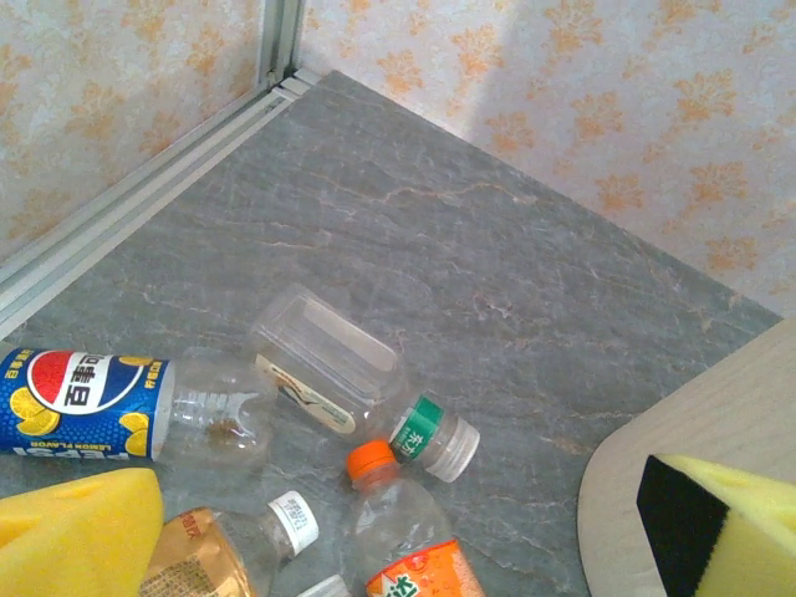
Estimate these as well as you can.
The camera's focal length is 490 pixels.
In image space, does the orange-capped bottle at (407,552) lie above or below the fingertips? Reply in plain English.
The orange-capped bottle at (407,552) appears below the fingertips in the image.
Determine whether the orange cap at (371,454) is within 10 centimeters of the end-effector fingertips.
no
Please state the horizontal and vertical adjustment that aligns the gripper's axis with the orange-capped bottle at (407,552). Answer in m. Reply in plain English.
To line the gripper up with the orange-capped bottle at (407,552) in its own frame, it should move 0.01 meters right and 0.16 meters down.
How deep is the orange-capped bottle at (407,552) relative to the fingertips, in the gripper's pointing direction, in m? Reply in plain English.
The gripper's remaining advance to be level with the orange-capped bottle at (407,552) is 0.11 meters.
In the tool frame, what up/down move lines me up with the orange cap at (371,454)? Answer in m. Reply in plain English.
The gripper's vertical error to the orange cap at (371,454), expressed in its own frame, is 0.15 meters down.
